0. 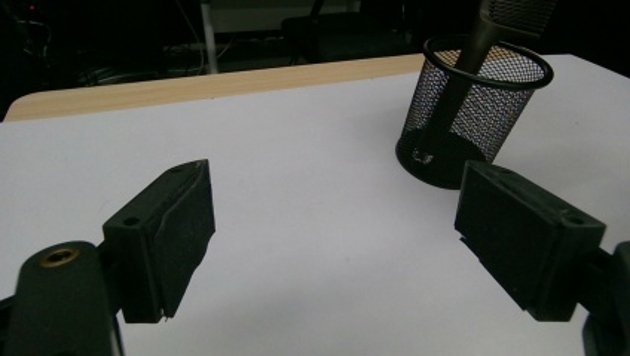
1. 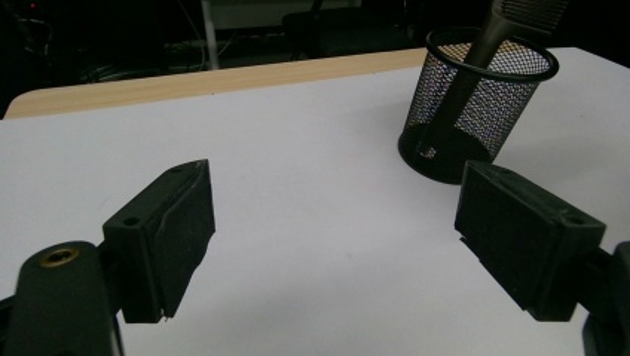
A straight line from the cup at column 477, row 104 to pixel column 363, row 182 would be 10.0 cm long.
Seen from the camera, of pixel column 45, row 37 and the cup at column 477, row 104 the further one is pixel column 45, row 37.
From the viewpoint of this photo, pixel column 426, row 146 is 25.9 cm away.
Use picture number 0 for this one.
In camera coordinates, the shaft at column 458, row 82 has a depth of 21.6 cm.
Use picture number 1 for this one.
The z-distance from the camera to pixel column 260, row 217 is 22.9 cm.
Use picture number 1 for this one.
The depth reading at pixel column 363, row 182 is 26.2 cm.
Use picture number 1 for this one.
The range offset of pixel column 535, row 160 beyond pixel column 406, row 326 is 12.0 cm.
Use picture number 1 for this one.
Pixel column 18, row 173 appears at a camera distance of 24.0 cm.
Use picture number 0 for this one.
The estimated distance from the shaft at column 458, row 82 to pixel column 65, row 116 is 34.2 cm.
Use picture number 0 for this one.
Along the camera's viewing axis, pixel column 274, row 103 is 35.1 cm out.
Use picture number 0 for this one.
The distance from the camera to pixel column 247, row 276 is 19.9 cm.
